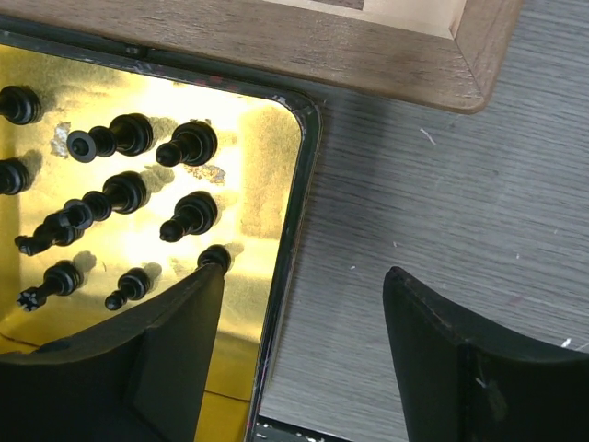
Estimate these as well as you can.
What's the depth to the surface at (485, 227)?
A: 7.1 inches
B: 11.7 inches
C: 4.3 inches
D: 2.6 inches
A
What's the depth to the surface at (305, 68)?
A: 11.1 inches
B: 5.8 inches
B
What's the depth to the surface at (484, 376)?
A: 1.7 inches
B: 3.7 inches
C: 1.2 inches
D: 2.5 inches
D
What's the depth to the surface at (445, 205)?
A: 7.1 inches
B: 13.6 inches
A
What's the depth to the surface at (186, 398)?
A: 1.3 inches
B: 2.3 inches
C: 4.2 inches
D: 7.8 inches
C
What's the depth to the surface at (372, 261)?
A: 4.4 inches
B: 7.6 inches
B
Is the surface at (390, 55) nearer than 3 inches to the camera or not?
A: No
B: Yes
A
